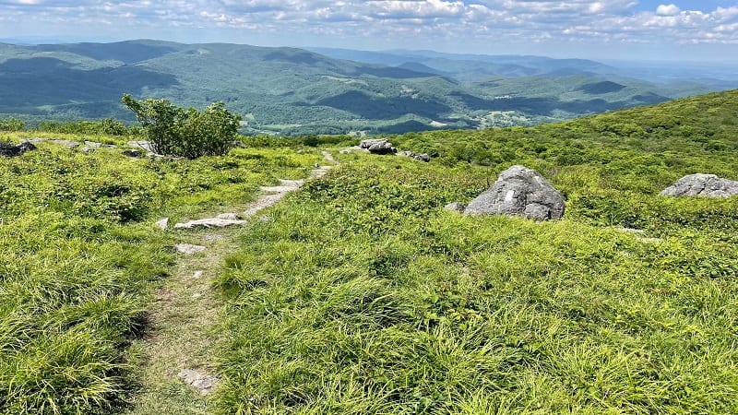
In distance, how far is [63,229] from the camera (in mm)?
10844

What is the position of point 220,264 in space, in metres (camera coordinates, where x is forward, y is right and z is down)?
(10.38, -3.85, 1.47)

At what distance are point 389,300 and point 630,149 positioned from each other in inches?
1892

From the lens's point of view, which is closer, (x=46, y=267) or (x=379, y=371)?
(x=379, y=371)

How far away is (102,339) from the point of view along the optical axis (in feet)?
22.1

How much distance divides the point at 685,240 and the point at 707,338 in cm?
642

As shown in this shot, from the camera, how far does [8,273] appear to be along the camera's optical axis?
805 cm

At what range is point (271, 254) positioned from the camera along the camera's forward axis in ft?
34.0

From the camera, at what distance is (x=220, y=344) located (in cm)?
728

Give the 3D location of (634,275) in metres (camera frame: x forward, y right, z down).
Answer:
(9.92, 6.55, 1.68)

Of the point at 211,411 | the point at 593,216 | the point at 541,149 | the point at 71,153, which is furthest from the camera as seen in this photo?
the point at 541,149

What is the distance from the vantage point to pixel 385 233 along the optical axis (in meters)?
12.3

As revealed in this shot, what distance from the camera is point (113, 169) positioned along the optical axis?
765 inches

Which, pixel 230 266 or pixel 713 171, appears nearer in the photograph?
pixel 230 266

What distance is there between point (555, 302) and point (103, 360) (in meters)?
8.46

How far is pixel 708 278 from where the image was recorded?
9977mm

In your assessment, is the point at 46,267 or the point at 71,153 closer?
the point at 46,267

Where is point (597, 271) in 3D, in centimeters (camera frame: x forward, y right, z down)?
(1030, 586, 164)

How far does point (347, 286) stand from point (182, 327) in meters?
3.31

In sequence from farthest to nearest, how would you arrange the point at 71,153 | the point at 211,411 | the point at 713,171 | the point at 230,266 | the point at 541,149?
the point at 541,149, the point at 713,171, the point at 71,153, the point at 230,266, the point at 211,411

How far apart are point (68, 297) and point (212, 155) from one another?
22.1 meters

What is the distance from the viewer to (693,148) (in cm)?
4691

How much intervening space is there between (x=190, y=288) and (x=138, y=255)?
6.62ft
